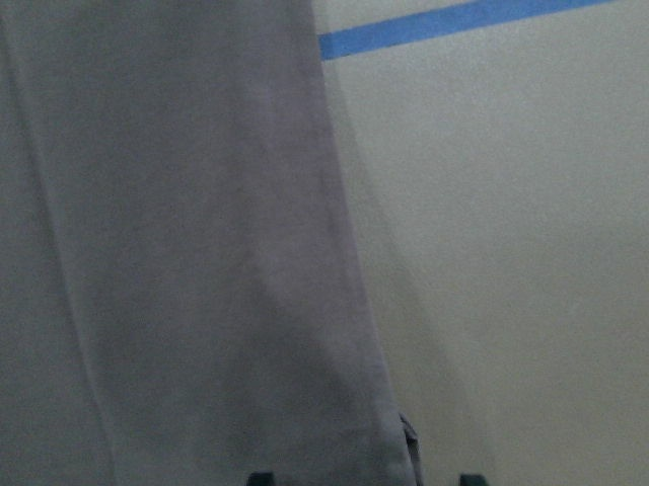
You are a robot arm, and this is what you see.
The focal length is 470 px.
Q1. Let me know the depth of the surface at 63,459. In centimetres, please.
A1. 18.2cm

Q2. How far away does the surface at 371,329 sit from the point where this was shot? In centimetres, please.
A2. 16.5cm

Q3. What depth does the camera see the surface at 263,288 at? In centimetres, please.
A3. 16.8cm

